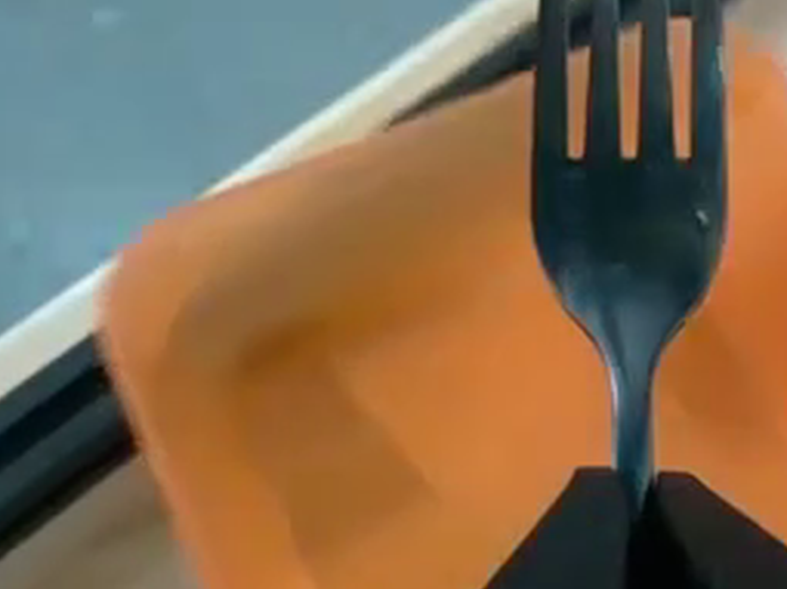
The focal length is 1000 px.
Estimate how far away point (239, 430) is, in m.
0.21
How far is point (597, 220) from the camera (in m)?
0.11
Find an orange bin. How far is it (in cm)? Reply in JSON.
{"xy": [356, 362], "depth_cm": 22.0}
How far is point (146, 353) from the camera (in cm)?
16.1
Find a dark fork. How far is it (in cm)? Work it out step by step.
Position in the image: (621, 211)
Opposite edges: (532, 161), (723, 161)
Size in pixels = 723 - 532 = 191 px
True size ≈ 2.1 cm
Depth = focal length * true size / size in pixels = 1000 * 2.1 / 191 = 11.0 cm
